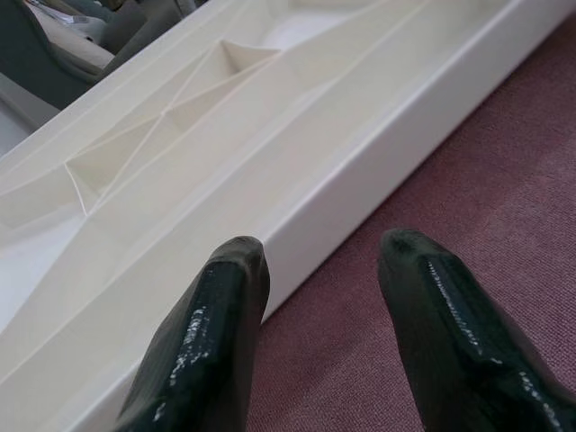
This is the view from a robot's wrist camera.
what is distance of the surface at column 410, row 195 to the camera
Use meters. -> Its depth is about 0.166 meters.
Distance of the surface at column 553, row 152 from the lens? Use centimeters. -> Roughly 15.7 centimeters.
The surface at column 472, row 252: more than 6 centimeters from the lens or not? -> Yes
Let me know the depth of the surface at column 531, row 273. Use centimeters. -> Depth: 13.5 centimeters.
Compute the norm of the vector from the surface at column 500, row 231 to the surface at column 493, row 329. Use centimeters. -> It's about 10.1 centimeters.
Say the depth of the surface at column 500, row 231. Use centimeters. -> The surface at column 500, row 231 sits about 14.7 centimeters away.
